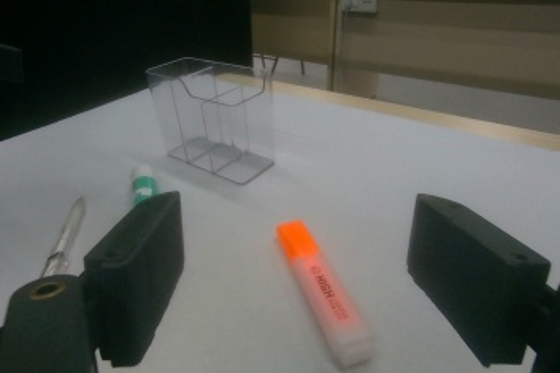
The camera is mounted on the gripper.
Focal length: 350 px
what is distance of the organizer to the camera
No need to be exact. ~342 millimetres.
Check whether the width of the orange highlighter is under 47 millimetres. (Y/N) Y.
Depth reading at the orange highlighter? No need to be exact. ~197 millimetres.
